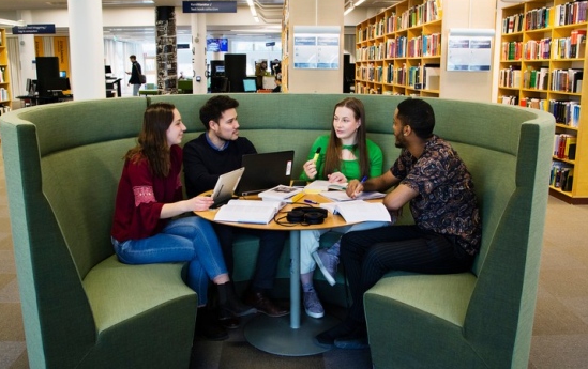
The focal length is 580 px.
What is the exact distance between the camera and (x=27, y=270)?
2.14 m

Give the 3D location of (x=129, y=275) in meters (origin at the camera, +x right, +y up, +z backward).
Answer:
(-0.78, -0.43, -2.73)

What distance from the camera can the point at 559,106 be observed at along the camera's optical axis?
6.68 m

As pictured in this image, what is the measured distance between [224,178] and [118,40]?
26.7 m

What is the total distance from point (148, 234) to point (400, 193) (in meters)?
1.25

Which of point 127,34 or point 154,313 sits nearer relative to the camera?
point 154,313

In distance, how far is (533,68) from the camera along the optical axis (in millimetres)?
7581

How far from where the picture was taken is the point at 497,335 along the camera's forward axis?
7.28 ft

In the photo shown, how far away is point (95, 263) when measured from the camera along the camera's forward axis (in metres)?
2.97

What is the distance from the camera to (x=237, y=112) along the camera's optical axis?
155 inches

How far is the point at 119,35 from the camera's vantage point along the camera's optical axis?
2481 cm

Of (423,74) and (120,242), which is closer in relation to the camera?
(120,242)

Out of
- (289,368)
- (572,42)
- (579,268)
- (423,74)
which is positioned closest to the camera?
(289,368)

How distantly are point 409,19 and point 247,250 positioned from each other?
19.8 feet

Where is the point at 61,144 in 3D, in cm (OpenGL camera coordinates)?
(-112, 19, -281)

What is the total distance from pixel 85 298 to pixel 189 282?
823 millimetres

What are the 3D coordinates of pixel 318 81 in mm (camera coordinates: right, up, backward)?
(283, 1181, -6656)

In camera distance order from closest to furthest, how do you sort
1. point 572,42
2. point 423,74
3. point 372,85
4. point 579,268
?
point 579,268, point 572,42, point 423,74, point 372,85

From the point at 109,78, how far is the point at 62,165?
15.5m

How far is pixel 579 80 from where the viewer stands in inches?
247

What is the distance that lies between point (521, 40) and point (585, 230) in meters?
3.63

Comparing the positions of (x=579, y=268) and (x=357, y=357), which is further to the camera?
(x=579, y=268)

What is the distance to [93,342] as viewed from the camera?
227 cm
